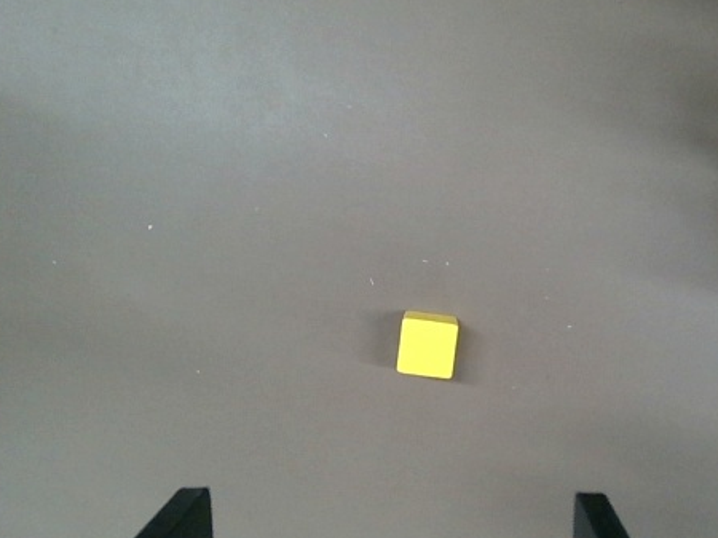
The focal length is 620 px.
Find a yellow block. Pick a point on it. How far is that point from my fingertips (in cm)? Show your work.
Where the fingertips would meet: at (399, 508), depth ≈ 16.4 cm
Yellow block: at (426, 353), depth ≈ 53.6 cm
Forward = object depth - fingertip depth = 53.6 - 16.4 = 37.2 cm
Right of the fingertips ≈ 0.0 cm
Down from the fingertips ≈ 0.1 cm
Straight-line distance = √(forward² + right² + down²) = √(37.2² + 0.0² + 0.1²) = 37.2 cm
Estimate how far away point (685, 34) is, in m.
0.560
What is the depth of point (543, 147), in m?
0.574
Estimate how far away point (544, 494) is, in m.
0.606
